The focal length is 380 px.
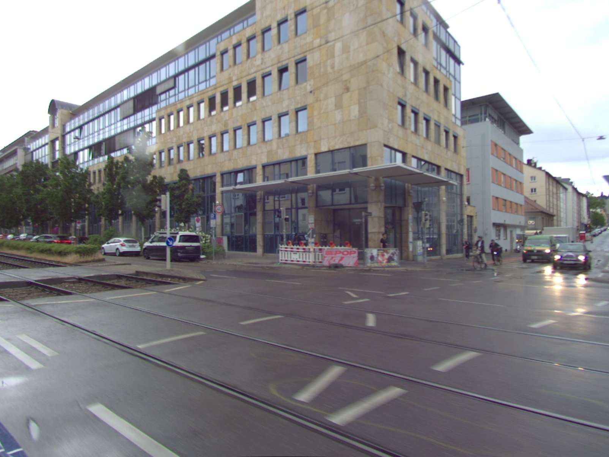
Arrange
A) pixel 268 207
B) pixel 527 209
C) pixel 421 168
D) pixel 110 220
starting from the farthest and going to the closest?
pixel 527 209
pixel 110 220
pixel 268 207
pixel 421 168

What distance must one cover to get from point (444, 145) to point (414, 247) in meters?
10.0

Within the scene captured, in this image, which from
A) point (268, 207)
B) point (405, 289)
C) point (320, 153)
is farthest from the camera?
point (268, 207)

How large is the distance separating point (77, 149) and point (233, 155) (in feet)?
109

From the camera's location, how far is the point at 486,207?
43.4m

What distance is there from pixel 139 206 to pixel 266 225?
13.1m

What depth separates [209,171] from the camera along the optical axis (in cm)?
3217

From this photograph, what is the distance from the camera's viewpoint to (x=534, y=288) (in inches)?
443

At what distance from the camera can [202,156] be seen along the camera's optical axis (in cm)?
3280

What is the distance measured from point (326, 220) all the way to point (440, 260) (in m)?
7.86

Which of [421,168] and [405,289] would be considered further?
[421,168]

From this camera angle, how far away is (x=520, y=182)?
56960mm

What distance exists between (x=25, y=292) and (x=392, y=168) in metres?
17.1

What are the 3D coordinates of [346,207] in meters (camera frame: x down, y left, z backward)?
(-1.50, -3.08, -28.20)

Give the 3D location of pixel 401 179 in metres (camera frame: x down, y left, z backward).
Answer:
(-3.04, -6.16, -24.45)

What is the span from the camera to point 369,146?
22526 millimetres

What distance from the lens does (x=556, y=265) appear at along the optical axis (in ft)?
73.1

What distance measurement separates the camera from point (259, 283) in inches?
426

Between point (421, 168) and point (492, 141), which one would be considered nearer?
point (421, 168)

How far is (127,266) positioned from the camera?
16.7 m

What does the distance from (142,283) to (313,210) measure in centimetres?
1443

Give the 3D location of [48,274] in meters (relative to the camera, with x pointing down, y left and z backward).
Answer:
(1.57, 9.06, -13.05)

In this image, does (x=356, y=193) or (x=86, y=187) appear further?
(x=86, y=187)
